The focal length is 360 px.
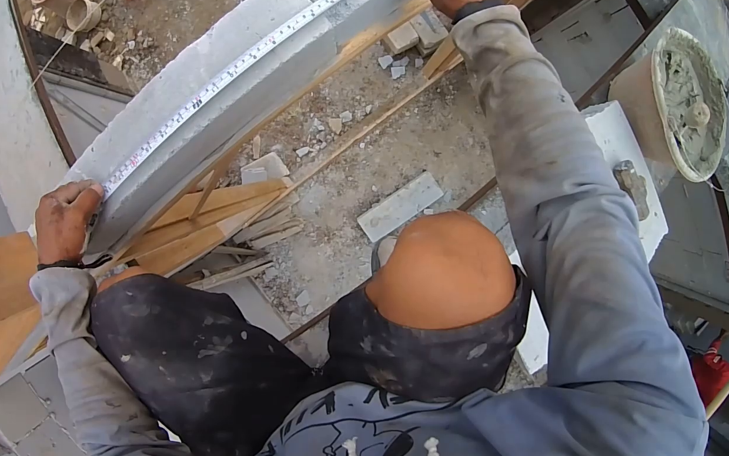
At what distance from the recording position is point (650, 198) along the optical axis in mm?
541

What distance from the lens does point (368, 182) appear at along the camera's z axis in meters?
2.580

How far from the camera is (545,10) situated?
164.3cm

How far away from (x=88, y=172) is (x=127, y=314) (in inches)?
8.21

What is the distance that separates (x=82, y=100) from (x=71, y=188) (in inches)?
81.63

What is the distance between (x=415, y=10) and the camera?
0.449 m

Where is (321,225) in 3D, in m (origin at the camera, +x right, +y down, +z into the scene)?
(-0.312, -0.015, 2.644)

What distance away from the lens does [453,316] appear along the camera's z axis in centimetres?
23.5

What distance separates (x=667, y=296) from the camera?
2.254m

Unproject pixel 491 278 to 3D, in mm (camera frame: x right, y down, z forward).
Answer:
(89, 37, 244)

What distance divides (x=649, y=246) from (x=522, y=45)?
1.781ft

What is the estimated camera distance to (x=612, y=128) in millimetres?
517

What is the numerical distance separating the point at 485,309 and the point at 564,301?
6.7cm

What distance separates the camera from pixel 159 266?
1323 millimetres

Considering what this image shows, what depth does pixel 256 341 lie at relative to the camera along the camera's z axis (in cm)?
38.4

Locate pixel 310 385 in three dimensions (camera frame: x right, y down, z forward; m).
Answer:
(-0.067, 0.206, 0.436)

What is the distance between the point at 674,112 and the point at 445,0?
573mm
